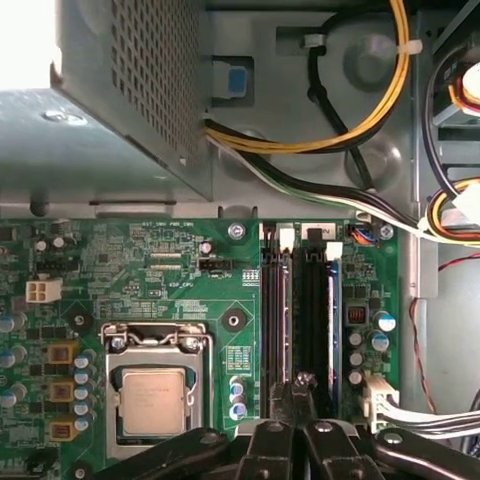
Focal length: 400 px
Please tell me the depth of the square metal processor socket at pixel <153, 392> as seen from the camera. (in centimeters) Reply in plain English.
The depth of the square metal processor socket at pixel <153, 392> is 18.7 centimeters.
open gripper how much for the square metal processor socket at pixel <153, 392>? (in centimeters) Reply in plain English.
For the square metal processor socket at pixel <153, 392>, the width is 3.0 centimeters.
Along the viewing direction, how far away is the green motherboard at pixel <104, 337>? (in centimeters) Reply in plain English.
The camera sees the green motherboard at pixel <104, 337> at a depth of 18.9 centimeters.
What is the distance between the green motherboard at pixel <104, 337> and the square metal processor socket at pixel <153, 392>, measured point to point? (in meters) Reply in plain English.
The vector from the green motherboard at pixel <104, 337> to the square metal processor socket at pixel <153, 392> has a length of 0.035 meters.
